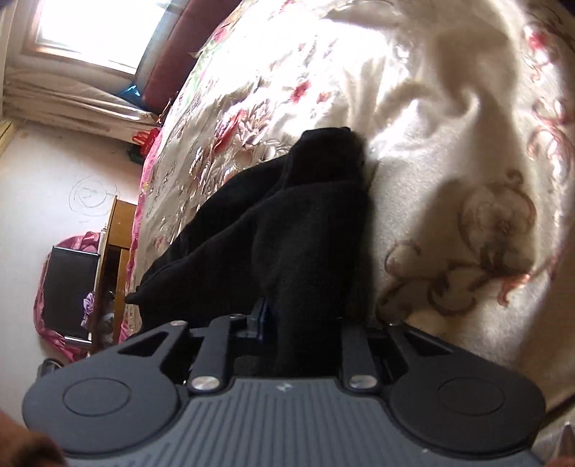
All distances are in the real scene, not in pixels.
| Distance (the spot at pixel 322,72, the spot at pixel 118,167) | 2.677 m |
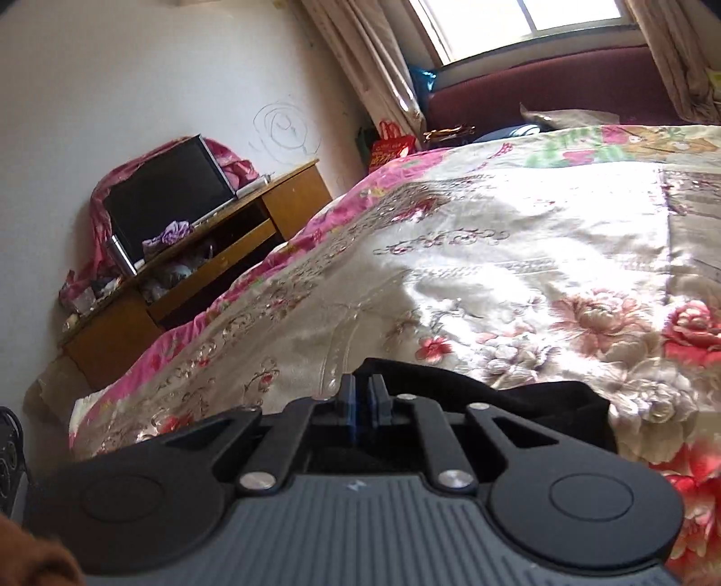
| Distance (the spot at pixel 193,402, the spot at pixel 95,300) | 1.001 m |
